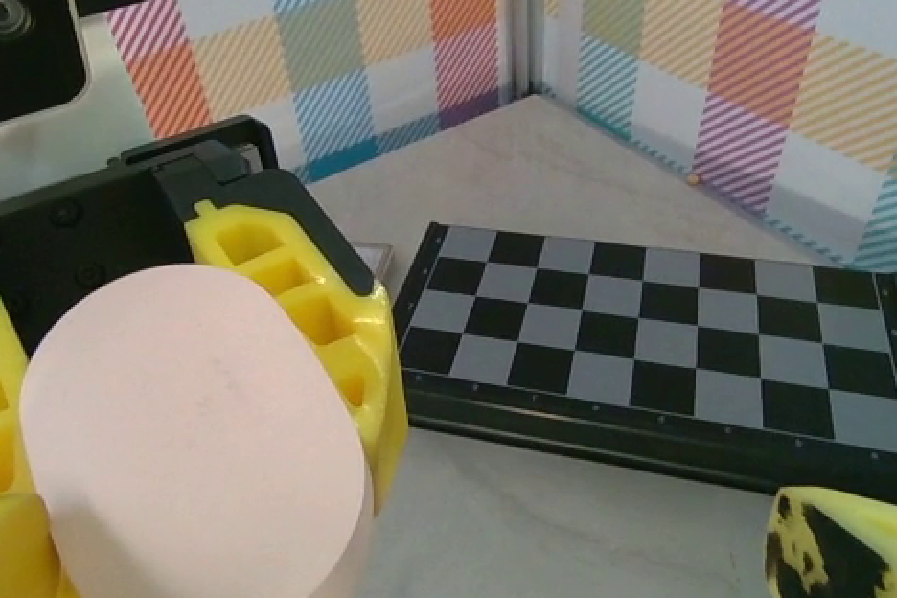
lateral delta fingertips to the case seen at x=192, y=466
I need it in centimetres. Left: 2.8cm
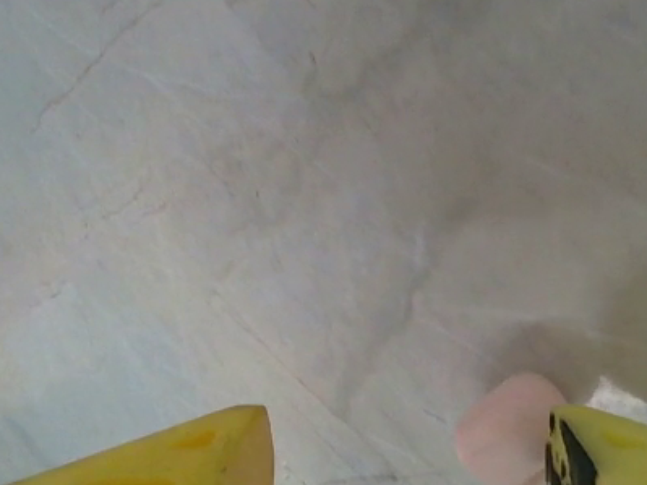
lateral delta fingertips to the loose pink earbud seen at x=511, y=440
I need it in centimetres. Right: 1.7cm
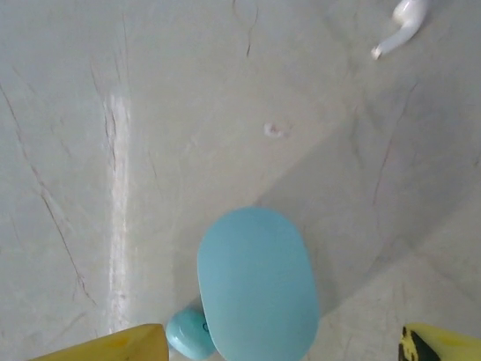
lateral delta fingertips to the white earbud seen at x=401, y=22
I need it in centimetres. Right: 5.4cm
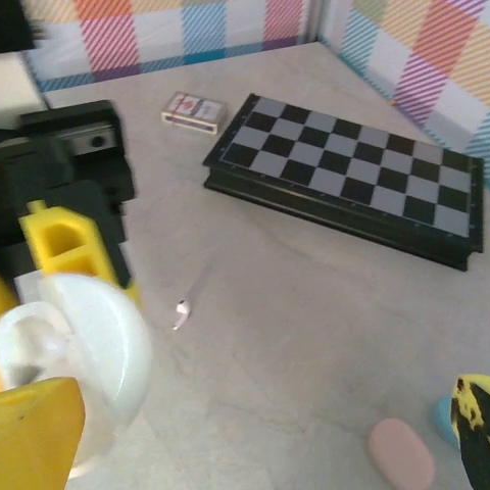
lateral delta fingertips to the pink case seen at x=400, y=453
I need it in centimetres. Right: 11.8cm
